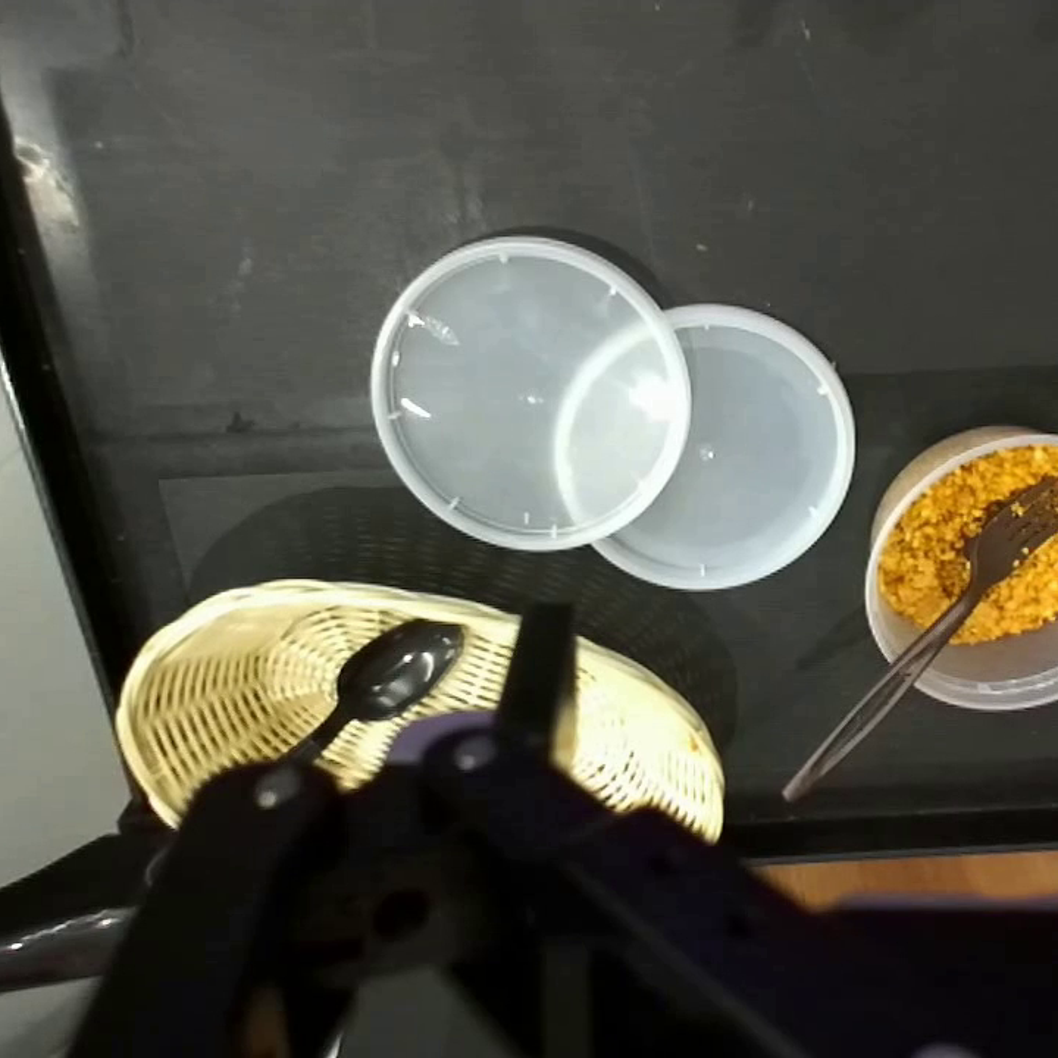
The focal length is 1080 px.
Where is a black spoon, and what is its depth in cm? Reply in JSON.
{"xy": [398, 670], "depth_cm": 44.7}
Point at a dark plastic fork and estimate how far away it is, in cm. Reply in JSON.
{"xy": [942, 625], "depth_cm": 42.5}
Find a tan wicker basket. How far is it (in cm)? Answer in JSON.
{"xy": [228, 707], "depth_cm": 45.0}
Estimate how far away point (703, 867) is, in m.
0.089
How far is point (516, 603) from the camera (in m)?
0.459
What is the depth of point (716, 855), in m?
0.091
